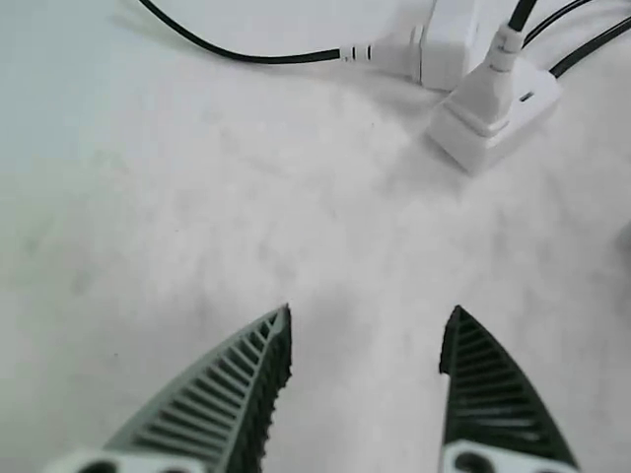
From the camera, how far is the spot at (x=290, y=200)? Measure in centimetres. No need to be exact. 19 cm
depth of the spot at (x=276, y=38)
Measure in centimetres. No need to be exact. 23 cm
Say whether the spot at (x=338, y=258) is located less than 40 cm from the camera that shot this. yes
